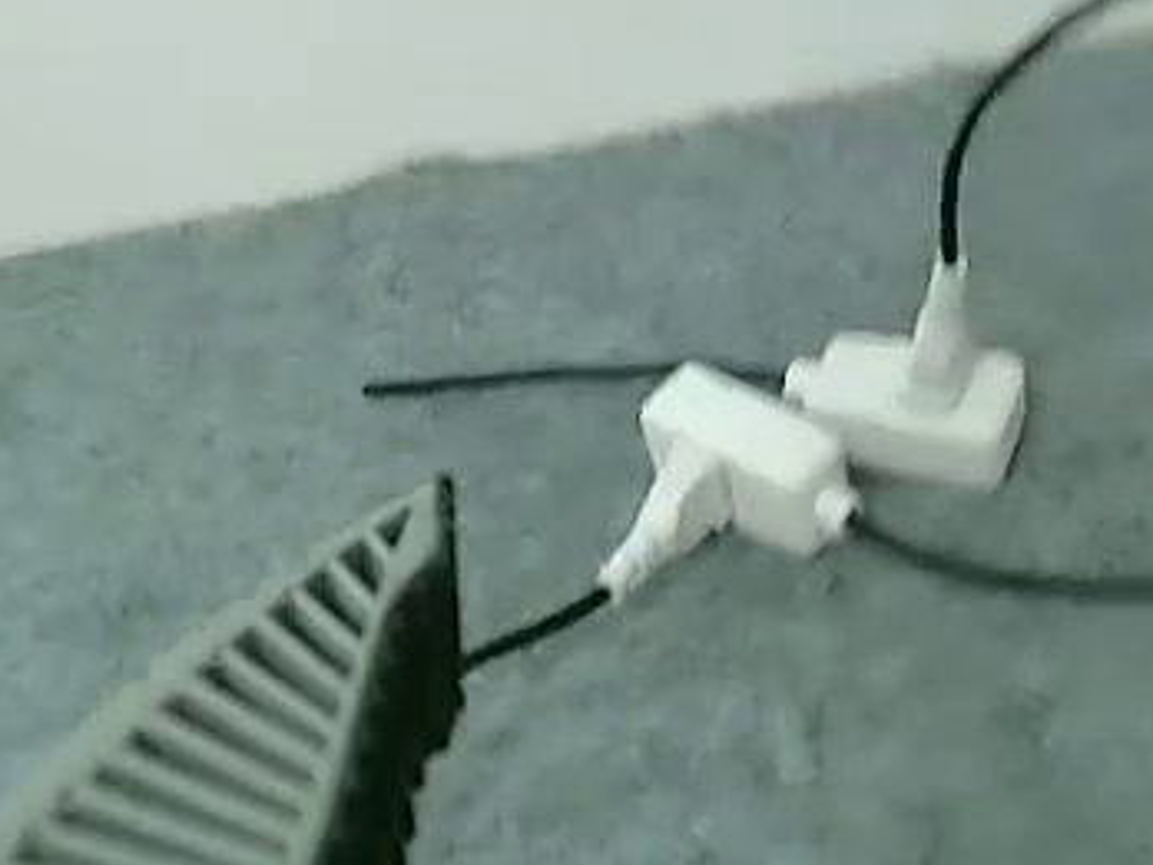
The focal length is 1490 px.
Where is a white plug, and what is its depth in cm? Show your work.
Position in the image: (926, 405)
Edges: (878, 335), (985, 486)
Apparent size = √((985 − 878)² + (486 − 335)²) = 185 px
Physical size ≈ 4.5 cm
Depth = focal length × physical size ÷ apparent size = 1490 × 4.5 ÷ 185 = 36.2 cm
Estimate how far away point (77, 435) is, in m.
0.471
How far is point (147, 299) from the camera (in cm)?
52.7
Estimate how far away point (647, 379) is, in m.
0.420
